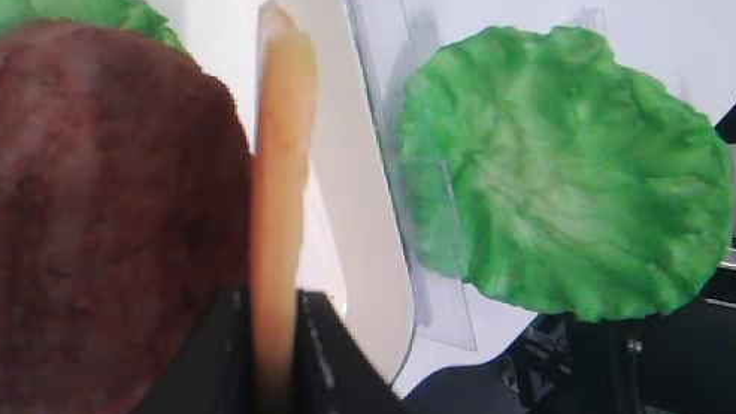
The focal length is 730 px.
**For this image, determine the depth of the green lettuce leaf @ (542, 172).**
Somewhere near 262 mm.

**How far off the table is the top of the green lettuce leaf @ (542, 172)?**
Its top is 99 mm up.

